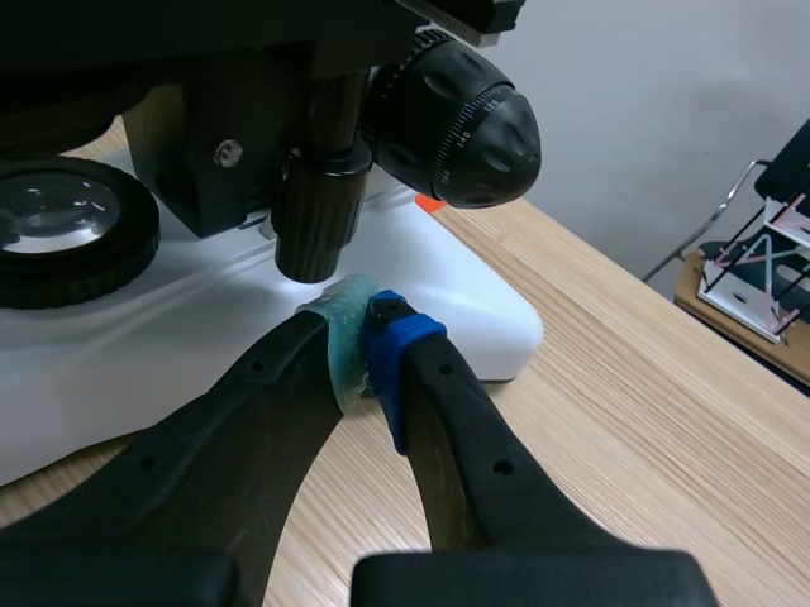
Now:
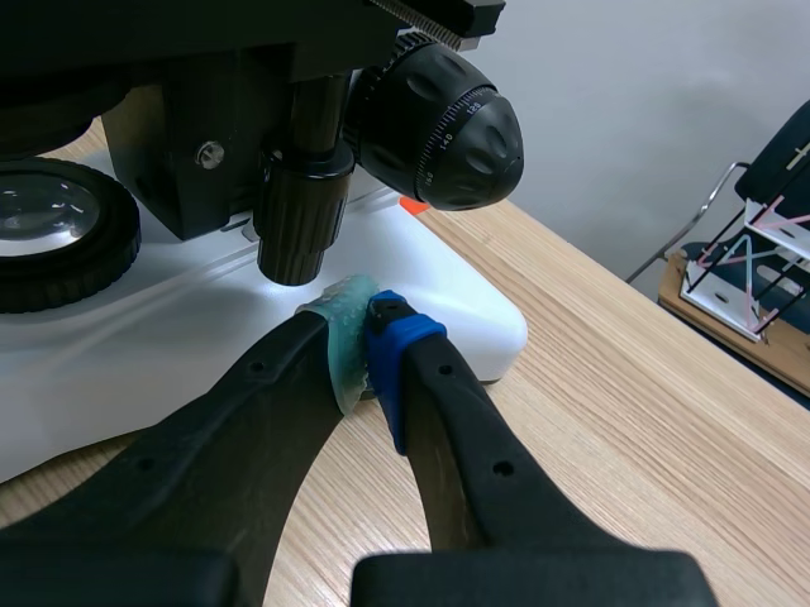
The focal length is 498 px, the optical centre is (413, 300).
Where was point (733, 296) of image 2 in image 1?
[752, 296]
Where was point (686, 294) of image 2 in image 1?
[703, 293]
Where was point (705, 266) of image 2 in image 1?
[723, 265]
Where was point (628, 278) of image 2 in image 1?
[644, 278]
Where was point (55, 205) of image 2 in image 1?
[77, 203]
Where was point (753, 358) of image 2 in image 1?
[773, 360]
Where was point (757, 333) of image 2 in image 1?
[777, 334]
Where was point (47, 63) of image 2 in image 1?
[73, 62]
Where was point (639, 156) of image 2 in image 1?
[656, 154]
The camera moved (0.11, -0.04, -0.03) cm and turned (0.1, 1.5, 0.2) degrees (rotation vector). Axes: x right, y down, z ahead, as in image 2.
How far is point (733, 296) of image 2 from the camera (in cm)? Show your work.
Same point in image 1: (752, 296)
Lens distortion: small
Corrected for the turn = (752, 296) rotated by (-0.1, -1.5, -0.2) degrees = (733, 296)
Parallax in x = 733 - 733 = 0 px, too small to triangulate
Estimated depth: about 96.1 cm
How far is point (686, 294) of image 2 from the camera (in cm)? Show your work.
Same point in image 1: (703, 293)
Lens distortion: small
Corrected for the turn = (703, 293) rotated by (-0.1, -1.5, -0.2) degrees = (686, 293)
Parallax in y = 293 - 294 = -1 px, too small to triangulate
Estimated depth: about 93.6 cm
